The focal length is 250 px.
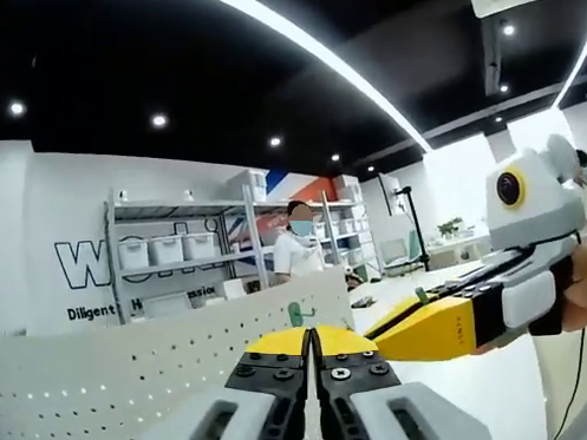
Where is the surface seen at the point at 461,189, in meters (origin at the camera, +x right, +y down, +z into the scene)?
(3.777, -0.663, 4.694)

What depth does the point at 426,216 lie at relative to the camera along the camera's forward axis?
529.6 centimetres

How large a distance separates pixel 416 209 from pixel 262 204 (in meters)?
4.157

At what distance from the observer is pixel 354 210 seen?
4.939 m

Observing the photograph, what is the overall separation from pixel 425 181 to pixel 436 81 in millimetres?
2990

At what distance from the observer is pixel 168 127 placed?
8.569 feet

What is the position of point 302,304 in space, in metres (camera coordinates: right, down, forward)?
(0.015, 0.143, 0.403)

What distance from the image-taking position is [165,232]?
8.326ft

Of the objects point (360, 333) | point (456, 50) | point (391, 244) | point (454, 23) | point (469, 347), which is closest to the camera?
point (469, 347)

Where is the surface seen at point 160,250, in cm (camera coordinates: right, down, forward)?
(-115.0, 27.2, 192.4)

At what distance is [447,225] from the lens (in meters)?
3.453

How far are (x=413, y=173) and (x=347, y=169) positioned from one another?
68.72 inches

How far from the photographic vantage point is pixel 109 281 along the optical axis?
1916 mm

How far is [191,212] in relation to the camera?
2572 millimetres

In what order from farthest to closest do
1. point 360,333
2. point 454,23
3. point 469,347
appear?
point 454,23 > point 360,333 > point 469,347

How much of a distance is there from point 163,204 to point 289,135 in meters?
2.267

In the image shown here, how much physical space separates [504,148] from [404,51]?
150.34 inches

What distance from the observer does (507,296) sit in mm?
77

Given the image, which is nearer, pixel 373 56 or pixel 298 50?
pixel 298 50

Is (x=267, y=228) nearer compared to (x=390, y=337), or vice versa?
(x=390, y=337)

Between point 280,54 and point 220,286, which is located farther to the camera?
point 220,286

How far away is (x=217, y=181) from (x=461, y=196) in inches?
197.02

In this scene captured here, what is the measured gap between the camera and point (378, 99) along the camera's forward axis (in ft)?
8.111
